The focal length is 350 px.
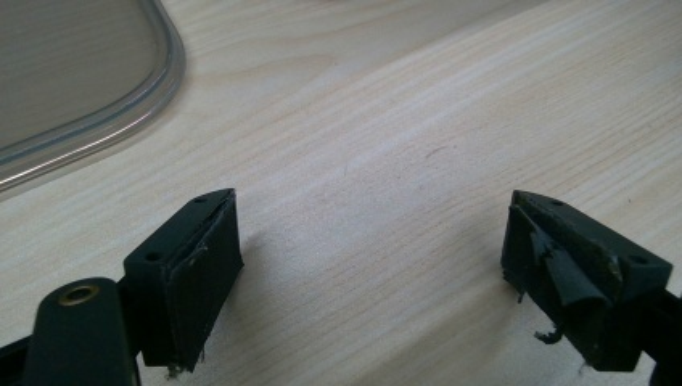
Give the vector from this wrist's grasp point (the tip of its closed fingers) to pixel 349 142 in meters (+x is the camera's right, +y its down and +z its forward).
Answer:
(-0.007, -0.025, 0.009)

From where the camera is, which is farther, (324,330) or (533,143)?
(533,143)

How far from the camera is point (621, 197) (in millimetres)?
111

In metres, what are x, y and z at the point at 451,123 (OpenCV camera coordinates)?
(0.040, -0.025, 0.126)

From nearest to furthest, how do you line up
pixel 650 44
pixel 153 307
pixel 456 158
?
1. pixel 153 307
2. pixel 456 158
3. pixel 650 44

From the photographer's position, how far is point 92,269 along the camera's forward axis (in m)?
0.101

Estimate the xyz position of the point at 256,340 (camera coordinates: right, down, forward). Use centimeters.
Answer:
(-2.2, 3.9, 9.2)

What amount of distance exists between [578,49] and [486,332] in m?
0.126

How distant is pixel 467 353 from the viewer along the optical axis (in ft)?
0.295

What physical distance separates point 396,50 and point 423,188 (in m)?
0.066

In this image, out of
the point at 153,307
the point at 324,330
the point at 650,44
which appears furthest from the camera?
the point at 650,44

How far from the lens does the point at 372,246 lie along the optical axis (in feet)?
0.341

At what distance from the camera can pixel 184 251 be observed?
0.215 ft

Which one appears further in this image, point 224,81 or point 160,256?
point 224,81

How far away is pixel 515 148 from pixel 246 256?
0.096 m

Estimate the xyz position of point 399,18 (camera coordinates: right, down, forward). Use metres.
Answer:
(0.026, -0.078, 0.154)

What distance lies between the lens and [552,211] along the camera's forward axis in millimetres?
73

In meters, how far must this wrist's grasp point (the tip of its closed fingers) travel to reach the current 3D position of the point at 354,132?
0.031

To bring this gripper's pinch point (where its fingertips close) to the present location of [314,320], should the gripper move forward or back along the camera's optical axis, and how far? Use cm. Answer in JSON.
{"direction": "back", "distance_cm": 2.0}

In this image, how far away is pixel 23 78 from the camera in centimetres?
13.6

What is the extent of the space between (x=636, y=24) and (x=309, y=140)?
0.502 feet

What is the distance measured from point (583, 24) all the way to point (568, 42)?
0.59 inches

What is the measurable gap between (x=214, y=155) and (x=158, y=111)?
0.030 m

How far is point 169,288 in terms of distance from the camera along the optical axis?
6.0cm

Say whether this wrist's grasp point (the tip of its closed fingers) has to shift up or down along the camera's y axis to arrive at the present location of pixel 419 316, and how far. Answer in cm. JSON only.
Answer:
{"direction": "down", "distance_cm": 2.6}

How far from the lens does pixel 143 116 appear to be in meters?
0.124

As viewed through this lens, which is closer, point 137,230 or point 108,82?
point 137,230
